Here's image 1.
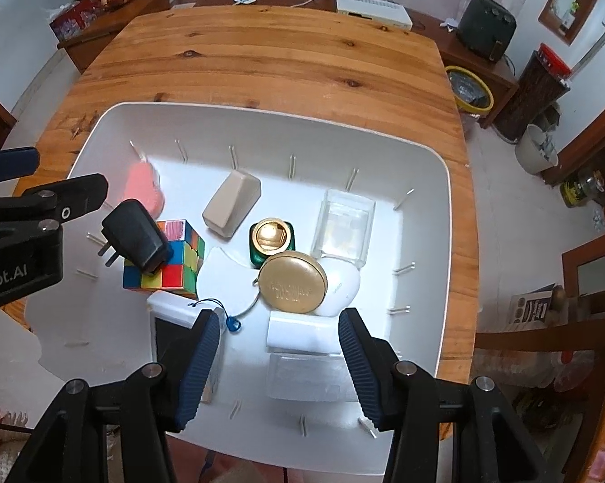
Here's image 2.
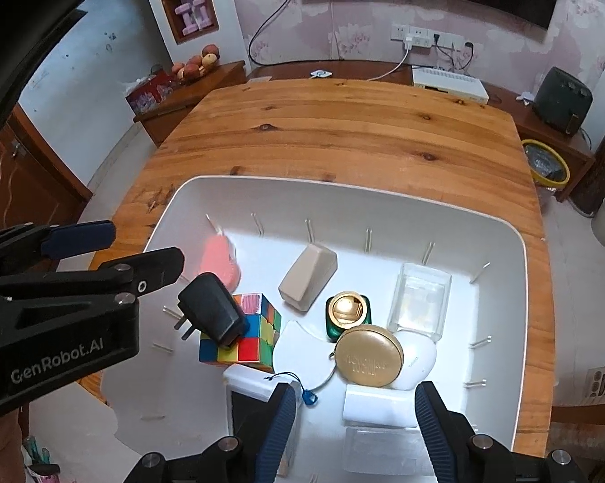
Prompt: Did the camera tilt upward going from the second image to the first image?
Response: No

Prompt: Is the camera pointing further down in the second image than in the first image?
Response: No

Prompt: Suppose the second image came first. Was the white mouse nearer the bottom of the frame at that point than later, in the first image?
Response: Yes

